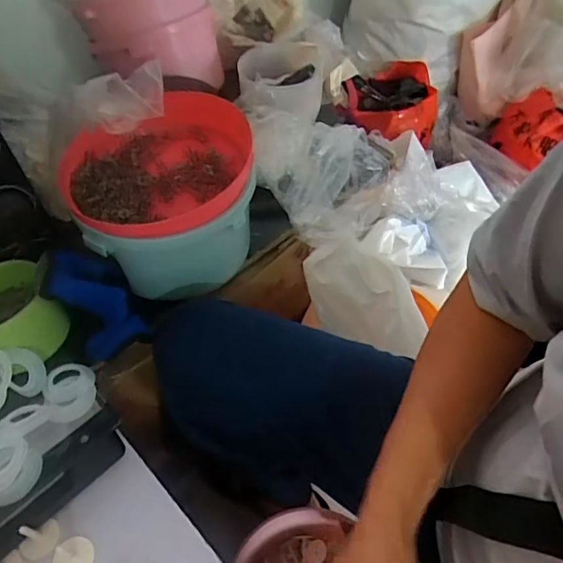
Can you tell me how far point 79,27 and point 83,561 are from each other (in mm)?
824

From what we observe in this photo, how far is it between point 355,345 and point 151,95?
371 millimetres

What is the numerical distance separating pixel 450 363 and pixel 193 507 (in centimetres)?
62.2

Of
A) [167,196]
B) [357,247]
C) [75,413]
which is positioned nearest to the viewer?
[75,413]

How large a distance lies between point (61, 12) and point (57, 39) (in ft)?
0.167

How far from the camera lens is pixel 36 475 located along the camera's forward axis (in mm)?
437

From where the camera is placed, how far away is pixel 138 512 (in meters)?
0.459

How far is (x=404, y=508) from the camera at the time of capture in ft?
1.157

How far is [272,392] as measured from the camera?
52.4 centimetres

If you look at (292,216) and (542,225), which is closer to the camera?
(542,225)

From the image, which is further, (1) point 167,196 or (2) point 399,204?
(2) point 399,204

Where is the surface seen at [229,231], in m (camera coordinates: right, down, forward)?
(-0.059, -0.057, 0.557)

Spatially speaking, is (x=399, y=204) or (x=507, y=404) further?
(x=399, y=204)

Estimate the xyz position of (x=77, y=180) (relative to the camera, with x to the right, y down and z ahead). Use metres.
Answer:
(-0.234, -0.116, 0.567)

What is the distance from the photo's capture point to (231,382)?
522 millimetres

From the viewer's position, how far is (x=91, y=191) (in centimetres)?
56.2

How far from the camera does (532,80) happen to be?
112.4 cm

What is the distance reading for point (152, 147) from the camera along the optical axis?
63.4 cm

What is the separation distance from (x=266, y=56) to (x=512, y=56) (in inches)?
25.46

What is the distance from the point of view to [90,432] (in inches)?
18.08

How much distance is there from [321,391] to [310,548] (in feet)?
1.093

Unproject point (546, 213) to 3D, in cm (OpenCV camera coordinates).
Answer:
(15.9, -4.1, 29.7)

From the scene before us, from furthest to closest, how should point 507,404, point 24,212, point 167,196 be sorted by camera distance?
point 167,196 > point 24,212 > point 507,404
